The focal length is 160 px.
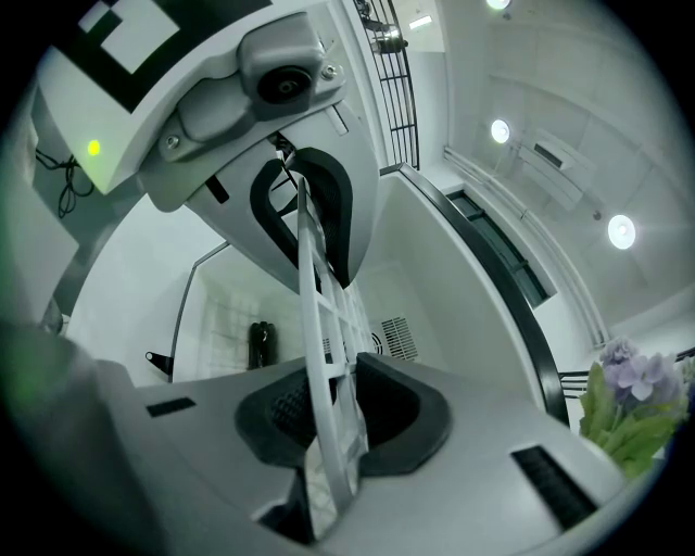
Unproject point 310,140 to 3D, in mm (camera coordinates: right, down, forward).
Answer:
(-18, -62, 64)

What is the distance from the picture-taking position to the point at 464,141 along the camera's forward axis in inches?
122.98

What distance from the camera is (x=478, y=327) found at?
0.124m

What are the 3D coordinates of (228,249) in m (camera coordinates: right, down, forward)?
(-0.216, -0.042, 0.258)

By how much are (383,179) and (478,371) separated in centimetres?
27.0

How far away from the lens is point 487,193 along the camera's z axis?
304.5 centimetres

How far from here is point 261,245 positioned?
0.078m

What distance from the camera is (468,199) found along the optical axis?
3.562 meters

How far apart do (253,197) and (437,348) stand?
12.86 inches

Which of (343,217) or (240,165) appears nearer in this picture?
(240,165)

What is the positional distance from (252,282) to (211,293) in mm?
91

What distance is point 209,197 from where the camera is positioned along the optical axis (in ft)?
0.193

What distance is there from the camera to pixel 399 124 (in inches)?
121.73

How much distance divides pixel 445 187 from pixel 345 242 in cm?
480.3

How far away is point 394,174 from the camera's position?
0.686ft

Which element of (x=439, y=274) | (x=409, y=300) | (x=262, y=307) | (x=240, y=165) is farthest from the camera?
(x=262, y=307)

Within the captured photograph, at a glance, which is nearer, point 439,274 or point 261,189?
point 261,189
